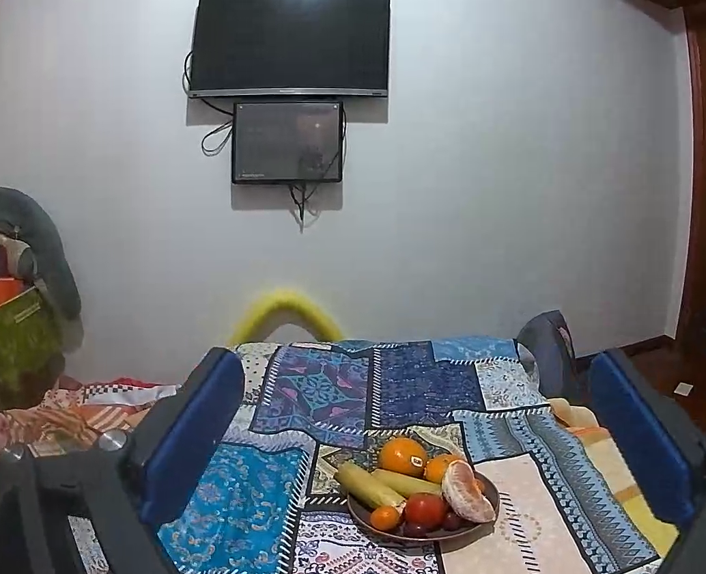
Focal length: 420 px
### What depth does the camera see the wall television at 291,41 at, in metres? Tell me briefly.
1.29 metres, roughly.

### Find a peeled mandarin. Give the pixel, then the depth in metres.
467,492, 0.45 metres

### Where in the image do you see a small orange fruit, and how far from the camera (in metres)?
385,517, 0.43 metres

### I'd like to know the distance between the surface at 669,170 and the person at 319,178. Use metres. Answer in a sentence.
I can't spot any person.

### Give the depth of the surface at 95,231 relative to the camera. Use metres. Tell me briefly.
1.42 metres from the camera.

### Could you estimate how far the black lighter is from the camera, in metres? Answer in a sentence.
There isn't a black lighter in this view.

### How far off is the surface at 296,185 from whoever took this picture, in metres? Tell me briefly.
Around 1.50 metres.

